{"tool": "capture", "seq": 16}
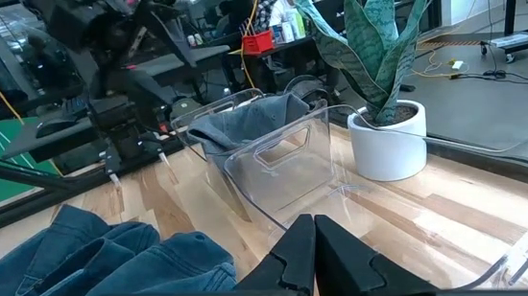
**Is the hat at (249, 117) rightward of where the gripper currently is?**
no

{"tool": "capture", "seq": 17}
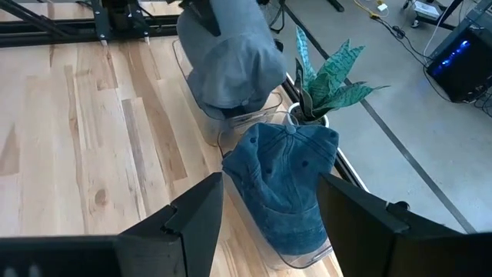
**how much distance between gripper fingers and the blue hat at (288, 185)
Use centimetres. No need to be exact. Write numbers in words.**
thirty-one centimetres

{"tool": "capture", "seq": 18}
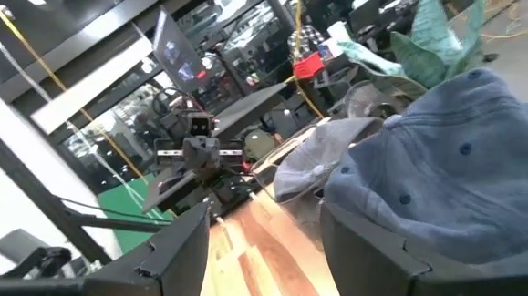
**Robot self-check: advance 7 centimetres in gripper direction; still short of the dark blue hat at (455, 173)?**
yes

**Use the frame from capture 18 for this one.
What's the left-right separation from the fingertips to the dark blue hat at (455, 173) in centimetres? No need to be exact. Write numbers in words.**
sixteen centimetres to the right

